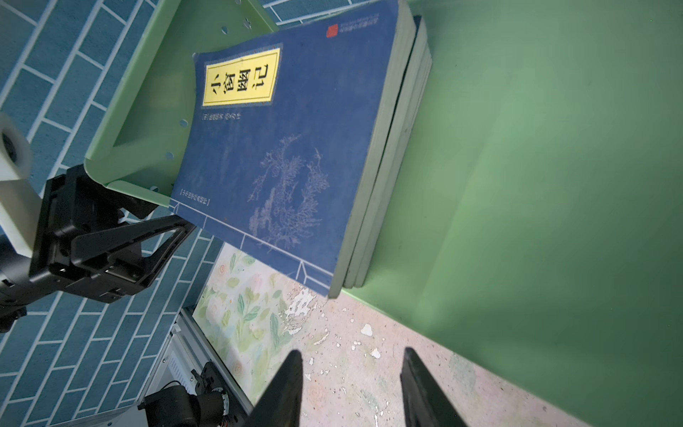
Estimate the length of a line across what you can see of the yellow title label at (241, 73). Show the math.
Real size ≈ 3.4 cm
Opposite edges: (240, 57), (243, 103)
Size in pixels = √((243 − 240)² + (103 − 57)²) = 46 px
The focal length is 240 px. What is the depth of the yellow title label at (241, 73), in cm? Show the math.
Depth = focal length × real size ÷ size in pixels = 240 × 3.4 ÷ 46 = 17.7 cm
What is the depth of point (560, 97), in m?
0.106
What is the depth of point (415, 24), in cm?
11.9
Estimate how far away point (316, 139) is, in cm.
12.6
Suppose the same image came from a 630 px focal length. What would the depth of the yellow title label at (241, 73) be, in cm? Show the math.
Depth = focal length × real size ÷ size in pixels = 630 × 3.4 ÷ 46 = 46.6 cm
